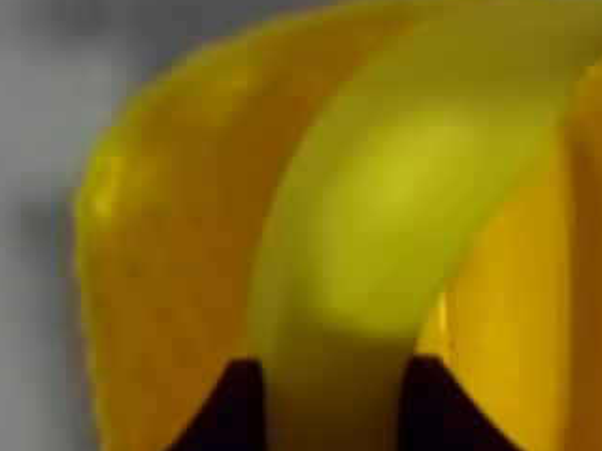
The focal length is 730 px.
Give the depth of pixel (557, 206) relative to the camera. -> 27.0 centimeters
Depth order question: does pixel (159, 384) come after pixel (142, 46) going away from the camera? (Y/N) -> N
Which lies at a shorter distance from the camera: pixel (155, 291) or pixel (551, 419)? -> pixel (155, 291)
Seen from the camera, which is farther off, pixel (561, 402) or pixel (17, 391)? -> pixel (17, 391)
